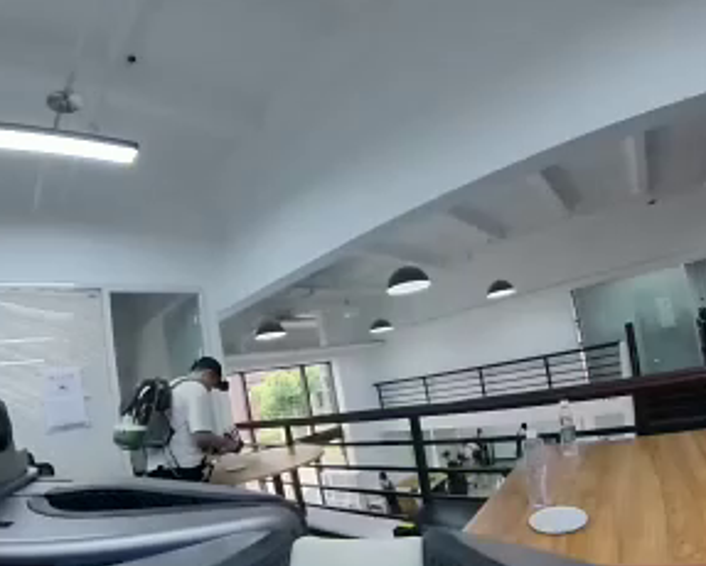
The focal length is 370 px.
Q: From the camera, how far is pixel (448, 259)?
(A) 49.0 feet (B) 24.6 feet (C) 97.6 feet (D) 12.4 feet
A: (B)
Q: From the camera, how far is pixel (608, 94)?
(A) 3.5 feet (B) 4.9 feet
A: (B)
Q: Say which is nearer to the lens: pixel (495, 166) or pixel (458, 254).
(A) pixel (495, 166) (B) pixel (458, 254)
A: (A)
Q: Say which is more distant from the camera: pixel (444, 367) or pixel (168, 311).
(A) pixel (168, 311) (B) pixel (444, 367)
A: (B)
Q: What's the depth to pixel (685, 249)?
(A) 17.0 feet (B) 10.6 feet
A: (A)
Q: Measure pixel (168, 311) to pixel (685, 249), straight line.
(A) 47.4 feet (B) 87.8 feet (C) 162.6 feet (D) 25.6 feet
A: (D)
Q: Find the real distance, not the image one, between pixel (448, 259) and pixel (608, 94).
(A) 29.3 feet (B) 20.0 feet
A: (B)
